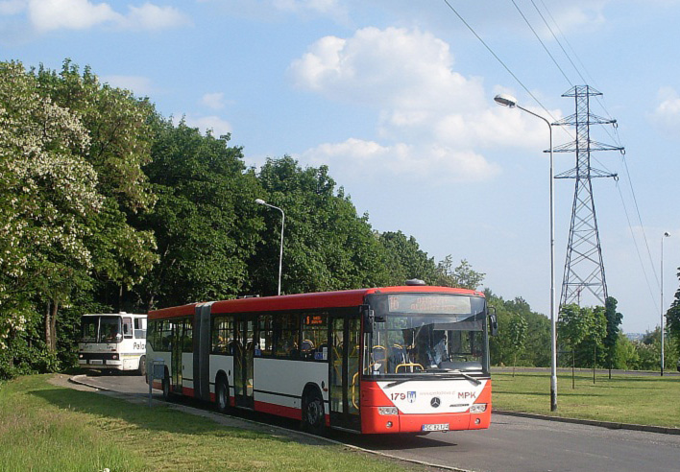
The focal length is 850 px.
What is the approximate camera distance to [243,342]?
67.9ft

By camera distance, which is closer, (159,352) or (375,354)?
(375,354)

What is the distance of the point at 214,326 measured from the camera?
891 inches

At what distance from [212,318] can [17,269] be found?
439 inches

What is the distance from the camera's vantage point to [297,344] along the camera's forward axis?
17.8m

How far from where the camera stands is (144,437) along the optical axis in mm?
15703

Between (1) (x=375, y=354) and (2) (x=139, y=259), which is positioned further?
(2) (x=139, y=259)

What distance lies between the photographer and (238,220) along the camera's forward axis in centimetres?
4956

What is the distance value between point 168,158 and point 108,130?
6.87 m

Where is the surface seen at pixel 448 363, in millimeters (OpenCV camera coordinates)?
(1951, 2298, 15281)

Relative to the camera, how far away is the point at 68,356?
44.6 m

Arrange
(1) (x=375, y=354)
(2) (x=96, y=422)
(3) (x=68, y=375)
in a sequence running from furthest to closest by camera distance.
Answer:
(3) (x=68, y=375) → (2) (x=96, y=422) → (1) (x=375, y=354)

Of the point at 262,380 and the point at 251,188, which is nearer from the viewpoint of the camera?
the point at 262,380

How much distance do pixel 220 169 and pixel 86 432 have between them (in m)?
34.2

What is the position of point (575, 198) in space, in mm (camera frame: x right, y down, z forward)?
(14661, -2359, 52625)

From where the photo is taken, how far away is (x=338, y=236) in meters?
56.5

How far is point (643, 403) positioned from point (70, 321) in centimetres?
3132

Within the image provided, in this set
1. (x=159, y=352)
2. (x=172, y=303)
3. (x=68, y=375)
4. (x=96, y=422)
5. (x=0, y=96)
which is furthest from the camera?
(x=172, y=303)

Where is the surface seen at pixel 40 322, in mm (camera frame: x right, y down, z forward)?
(-15045, 4371, 42562)

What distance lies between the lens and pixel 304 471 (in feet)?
37.4

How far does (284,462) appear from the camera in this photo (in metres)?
12.2

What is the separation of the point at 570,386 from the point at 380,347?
923 inches

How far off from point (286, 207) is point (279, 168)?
6111 millimetres
